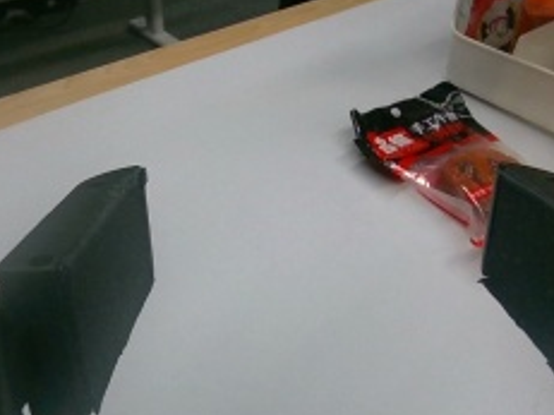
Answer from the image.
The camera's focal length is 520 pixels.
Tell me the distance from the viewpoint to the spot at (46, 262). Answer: 7.2 cm
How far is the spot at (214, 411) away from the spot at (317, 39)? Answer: 39.5 cm
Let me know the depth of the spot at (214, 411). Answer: 23.4 cm
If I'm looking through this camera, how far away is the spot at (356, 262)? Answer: 30.5 cm
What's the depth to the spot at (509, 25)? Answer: 41.9 cm
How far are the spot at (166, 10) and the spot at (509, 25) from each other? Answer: 192.4 cm
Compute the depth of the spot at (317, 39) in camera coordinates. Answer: 52.3 cm
